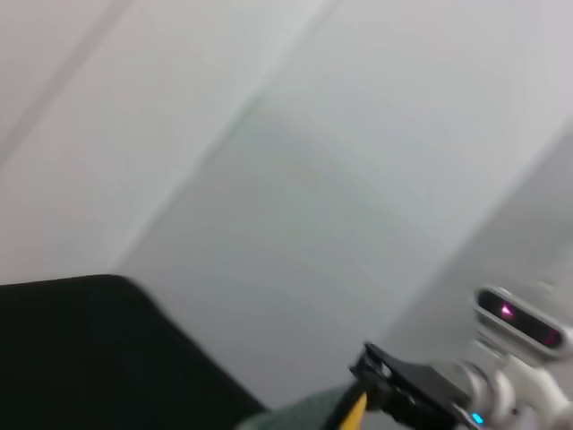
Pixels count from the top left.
How far from the point at (255, 305) is the point at (202, 227) in mm? Roughly is fine. Reply in plain English.
Answer:
139 mm
How far from the point at (64, 163) is the point at (543, 71) in mm? Roughly is fine. Reply in plain English.
Answer:
668 mm
How far from the point at (508, 212) is the point at (38, 228) in mm? Roughly is fine. Reply in plain English.
Answer:
649 mm
between the point at (495, 56) and the point at (64, 163) which is further from camera
Reply in plain English.
Answer:
The more distant is the point at (495, 56).
Compute the depth of the point at (38, 228) in camera coordinates. Measure in mm. Roughly is fine. Reply in plain English.
Answer:
Close to 568 mm.
Where along the depth axis is the point at (202, 227), counting from the camera in mm? Roughly is fine. Reply in plain English.
Answer:
Somewhere near 804 mm.
For this image, is the point at (543, 71) less than 1800 mm away from the camera? Write 1 for yes and 0 for no.
Answer:
1
The point at (255, 305) — depth in mm? Roughly is fine. Reply in plain English.
Answer:
Maybe 813 mm.
